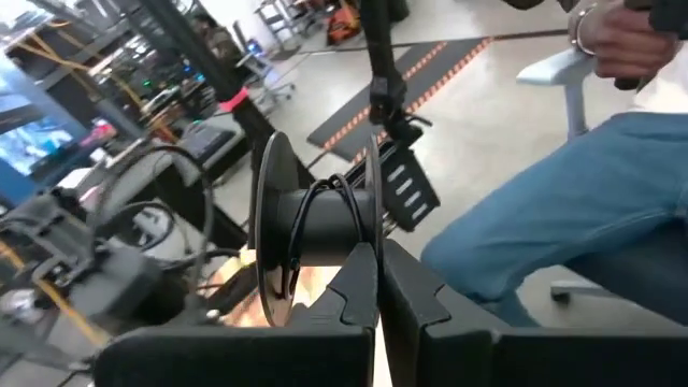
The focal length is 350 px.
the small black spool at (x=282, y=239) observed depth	0.13 m.
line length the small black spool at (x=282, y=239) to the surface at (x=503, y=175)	1.66 m.
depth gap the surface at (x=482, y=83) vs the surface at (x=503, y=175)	0.69 m.
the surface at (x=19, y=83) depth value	1.15 m.
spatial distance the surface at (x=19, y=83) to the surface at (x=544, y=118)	2.16 m.
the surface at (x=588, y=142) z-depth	0.64 m.
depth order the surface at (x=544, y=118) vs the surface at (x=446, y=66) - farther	The surface at (x=446, y=66).
